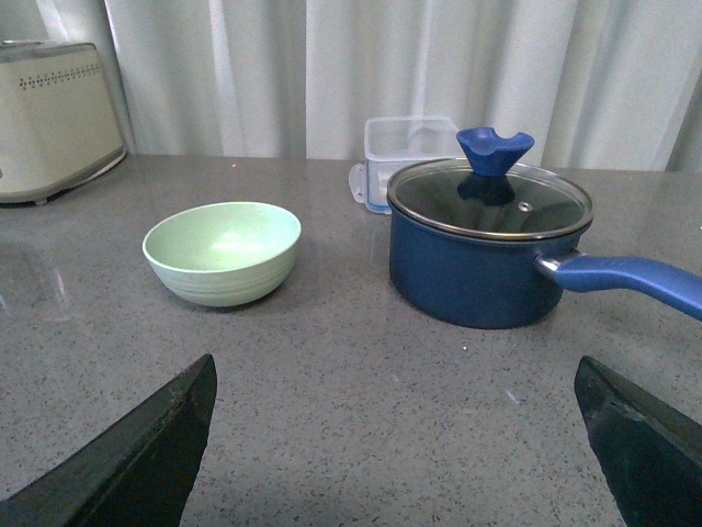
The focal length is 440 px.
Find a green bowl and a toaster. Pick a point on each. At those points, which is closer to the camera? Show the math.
Green bowl: pixel (221, 255), depth ≈ 43.3 cm
Toaster: pixel (59, 129), depth ≈ 60.2 cm
Depths: 43.3 < 60.2
Closer: green bowl
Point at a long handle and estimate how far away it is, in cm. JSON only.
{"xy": [581, 273], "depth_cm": 28.6}
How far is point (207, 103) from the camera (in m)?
0.74
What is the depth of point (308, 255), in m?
0.47
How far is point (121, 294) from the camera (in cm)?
40.2
